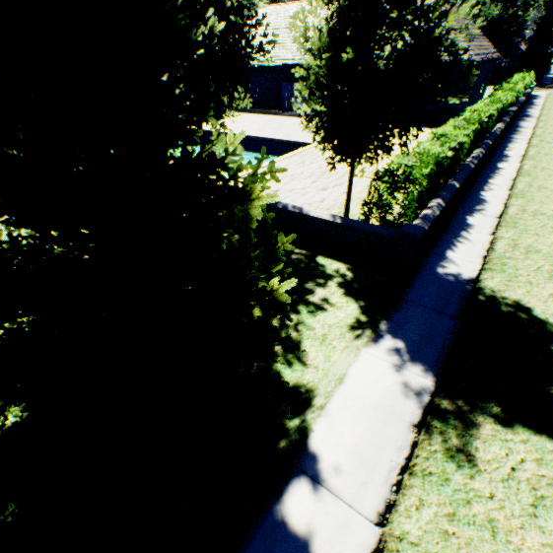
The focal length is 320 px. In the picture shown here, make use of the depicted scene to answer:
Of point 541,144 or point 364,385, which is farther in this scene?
point 541,144

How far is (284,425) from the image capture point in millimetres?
4313

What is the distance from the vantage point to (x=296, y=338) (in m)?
5.69

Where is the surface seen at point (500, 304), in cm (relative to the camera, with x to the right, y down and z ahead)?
(437, 55, 627)

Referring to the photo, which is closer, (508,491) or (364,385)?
(508,491)

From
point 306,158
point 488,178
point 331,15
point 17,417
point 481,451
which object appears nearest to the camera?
point 481,451

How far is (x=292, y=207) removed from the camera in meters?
8.62

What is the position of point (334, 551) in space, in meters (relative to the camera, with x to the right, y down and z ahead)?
(0.59, 2.78, 3.09)

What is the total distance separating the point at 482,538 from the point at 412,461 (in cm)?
88

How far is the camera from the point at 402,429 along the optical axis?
4.16 metres

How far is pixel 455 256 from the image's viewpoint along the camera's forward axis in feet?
25.5

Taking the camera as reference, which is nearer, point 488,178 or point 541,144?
point 488,178

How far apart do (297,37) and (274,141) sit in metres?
13.0

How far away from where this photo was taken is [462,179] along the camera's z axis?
33.8 ft

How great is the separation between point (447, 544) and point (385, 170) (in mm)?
7474

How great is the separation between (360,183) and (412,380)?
9407 mm

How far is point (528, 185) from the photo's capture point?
11.7m

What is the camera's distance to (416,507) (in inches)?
134

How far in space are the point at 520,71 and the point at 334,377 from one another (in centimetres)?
6029

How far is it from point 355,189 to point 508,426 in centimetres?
941

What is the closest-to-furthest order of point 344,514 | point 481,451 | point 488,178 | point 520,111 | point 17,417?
point 344,514, point 481,451, point 17,417, point 488,178, point 520,111

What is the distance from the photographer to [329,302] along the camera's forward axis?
655 centimetres

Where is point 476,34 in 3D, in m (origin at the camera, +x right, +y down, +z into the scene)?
(3.30, -3.99, 5.48)
